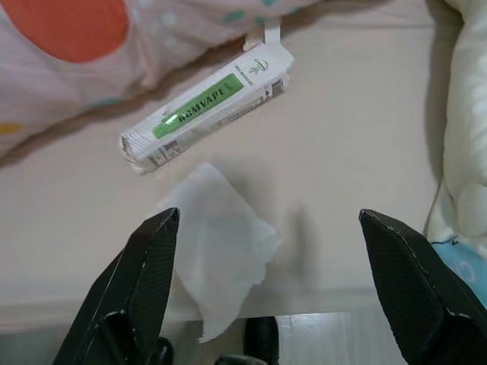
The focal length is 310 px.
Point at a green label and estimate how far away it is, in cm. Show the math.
Pixel: (209, 107)
Endpoints: (154, 135), (238, 80)
Size in the image = sqrt((238 - 154)^2 + (135 - 80)^2) = 100 px
True size: about 7.3 cm
Distance from the camera = focal length * true size / size in the image = 310 * 7.3 / 100 = 22.6 cm
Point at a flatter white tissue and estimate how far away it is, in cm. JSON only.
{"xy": [217, 242], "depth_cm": 20.9}
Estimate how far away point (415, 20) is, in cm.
26.5
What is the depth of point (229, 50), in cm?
25.9
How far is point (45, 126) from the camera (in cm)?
23.1
